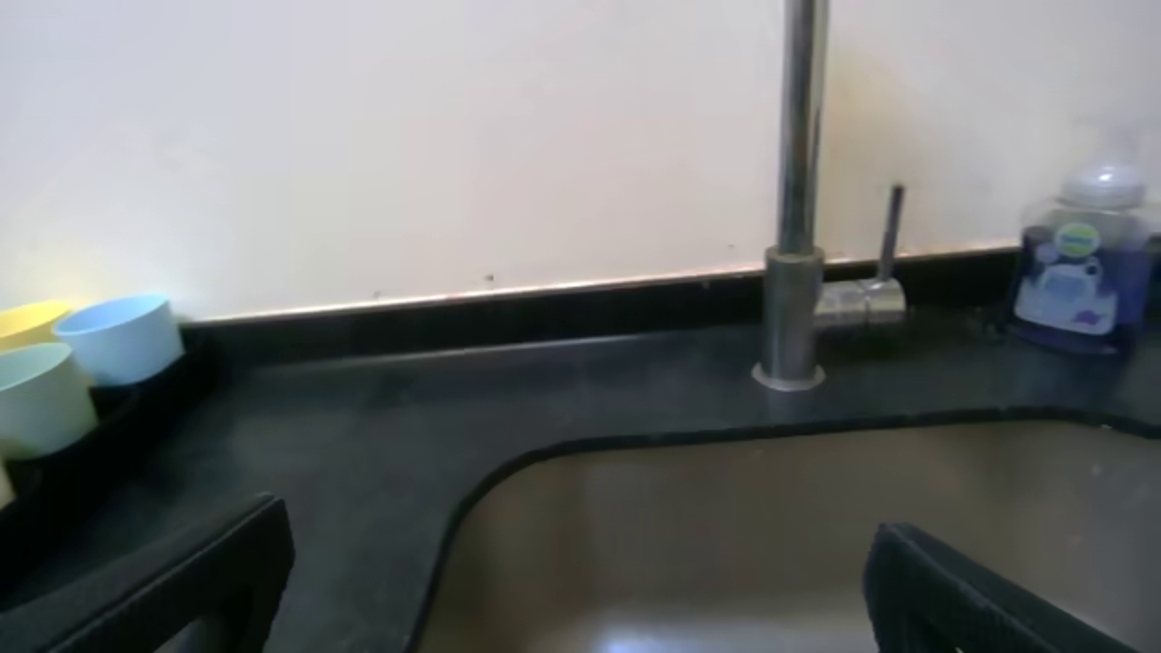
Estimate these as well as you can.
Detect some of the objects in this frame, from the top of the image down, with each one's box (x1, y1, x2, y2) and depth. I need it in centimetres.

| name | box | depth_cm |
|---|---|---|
| silver faucet | [753, 0, 907, 392] | 39.5 |
| soap dispenser bottle | [1009, 125, 1152, 354] | 42.1 |
| light blue cup | [53, 294, 183, 386] | 45.7 |
| black tray | [0, 337, 220, 599] | 36.0 |
| light green cup | [0, 343, 98, 459] | 38.7 |
| metal sink | [419, 423, 1161, 653] | 35.3 |

